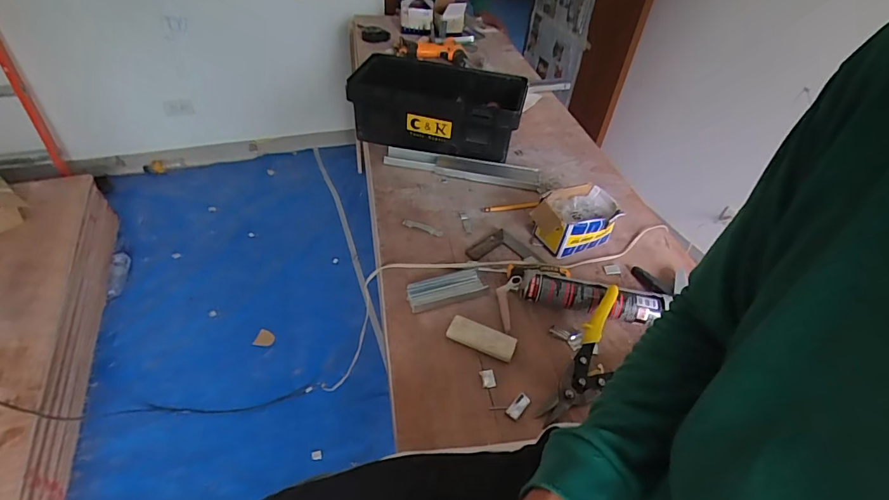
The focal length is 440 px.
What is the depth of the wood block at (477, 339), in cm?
67.4
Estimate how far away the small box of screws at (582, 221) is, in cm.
84.7
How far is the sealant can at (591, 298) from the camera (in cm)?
72.2
